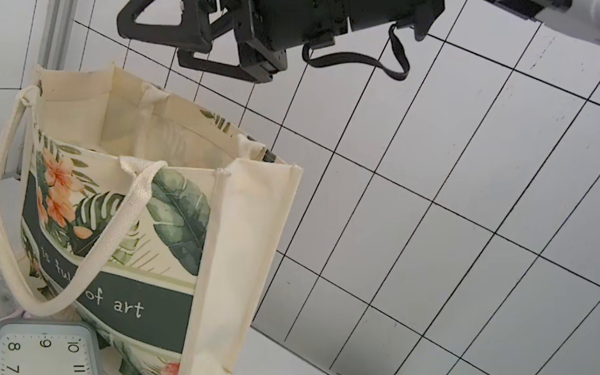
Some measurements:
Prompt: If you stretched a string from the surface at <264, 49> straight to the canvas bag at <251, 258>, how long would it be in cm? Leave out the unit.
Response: 19.1

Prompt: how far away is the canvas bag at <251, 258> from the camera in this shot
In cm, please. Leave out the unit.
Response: 41.7

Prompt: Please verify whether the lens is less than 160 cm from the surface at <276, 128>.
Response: yes

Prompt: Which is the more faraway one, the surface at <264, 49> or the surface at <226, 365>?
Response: surface at <226, 365>

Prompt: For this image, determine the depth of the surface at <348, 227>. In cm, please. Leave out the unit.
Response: 65.1

